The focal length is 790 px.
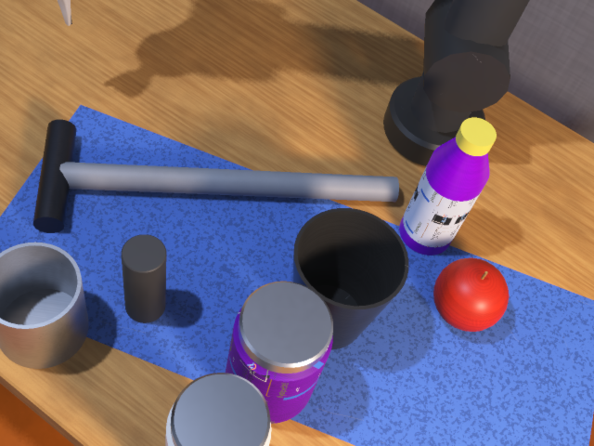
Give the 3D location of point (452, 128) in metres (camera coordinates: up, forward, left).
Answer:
(0.095, 0.792, -0.156)

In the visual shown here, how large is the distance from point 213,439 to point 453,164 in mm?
304

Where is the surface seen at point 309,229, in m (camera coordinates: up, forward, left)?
(-0.005, 0.631, -0.010)

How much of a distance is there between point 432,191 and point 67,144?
1.110 feet

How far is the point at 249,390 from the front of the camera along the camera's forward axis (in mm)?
516

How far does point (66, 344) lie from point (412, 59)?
50.1 centimetres

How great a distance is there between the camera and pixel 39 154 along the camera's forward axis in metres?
0.750

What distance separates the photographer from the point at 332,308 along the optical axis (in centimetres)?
59.5

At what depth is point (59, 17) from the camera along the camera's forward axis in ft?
2.792

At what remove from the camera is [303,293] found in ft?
1.894

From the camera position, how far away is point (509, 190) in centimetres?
81.2

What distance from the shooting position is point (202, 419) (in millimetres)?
501

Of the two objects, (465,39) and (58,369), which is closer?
(58,369)

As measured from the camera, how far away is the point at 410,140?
789 millimetres

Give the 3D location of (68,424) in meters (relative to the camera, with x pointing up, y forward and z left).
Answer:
(-0.157, 0.617, 0.179)

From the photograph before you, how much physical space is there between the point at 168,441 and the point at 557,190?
50.3cm

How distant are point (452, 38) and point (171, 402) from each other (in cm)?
39.6

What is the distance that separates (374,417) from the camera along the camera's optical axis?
65.7cm

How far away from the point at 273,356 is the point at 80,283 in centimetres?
16.5
